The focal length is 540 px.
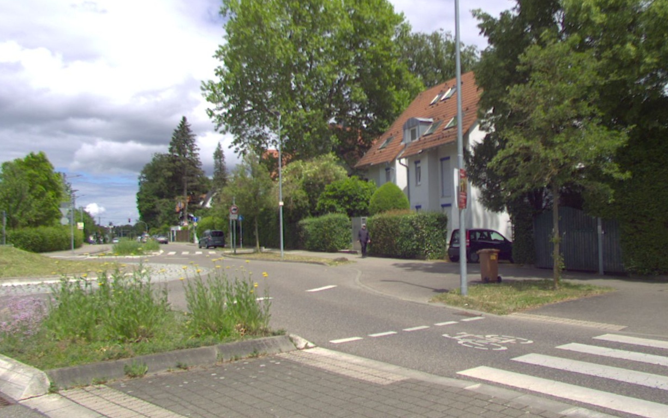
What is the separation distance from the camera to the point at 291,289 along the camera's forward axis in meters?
14.1

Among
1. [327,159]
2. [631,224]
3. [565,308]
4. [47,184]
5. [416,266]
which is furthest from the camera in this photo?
[47,184]

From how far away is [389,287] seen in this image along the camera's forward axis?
46.8ft

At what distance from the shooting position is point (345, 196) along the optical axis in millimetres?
35264

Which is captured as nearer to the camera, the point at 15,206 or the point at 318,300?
the point at 318,300

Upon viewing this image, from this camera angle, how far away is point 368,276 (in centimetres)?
1795

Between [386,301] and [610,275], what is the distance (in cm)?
846

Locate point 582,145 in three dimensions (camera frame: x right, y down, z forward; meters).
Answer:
(5.48, -1.37, 11.72)

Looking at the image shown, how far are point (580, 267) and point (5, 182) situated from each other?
146 feet

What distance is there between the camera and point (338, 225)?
111ft

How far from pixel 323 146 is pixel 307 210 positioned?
10637mm

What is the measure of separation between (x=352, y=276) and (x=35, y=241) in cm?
3619

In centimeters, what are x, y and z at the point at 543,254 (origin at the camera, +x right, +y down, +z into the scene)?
(732, 153, 1849)

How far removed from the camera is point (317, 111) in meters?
42.8

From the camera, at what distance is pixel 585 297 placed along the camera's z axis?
1131 centimetres

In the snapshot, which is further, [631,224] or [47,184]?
[47,184]

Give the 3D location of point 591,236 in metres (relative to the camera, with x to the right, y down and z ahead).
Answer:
(8.09, 0.84, 16.63)

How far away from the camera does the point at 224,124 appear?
4669 cm

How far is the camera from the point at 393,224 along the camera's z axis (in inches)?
1057

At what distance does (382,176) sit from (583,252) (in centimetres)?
2142

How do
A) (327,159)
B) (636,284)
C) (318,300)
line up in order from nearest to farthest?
1. (318,300)
2. (636,284)
3. (327,159)

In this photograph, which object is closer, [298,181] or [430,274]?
[430,274]

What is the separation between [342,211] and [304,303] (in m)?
24.2
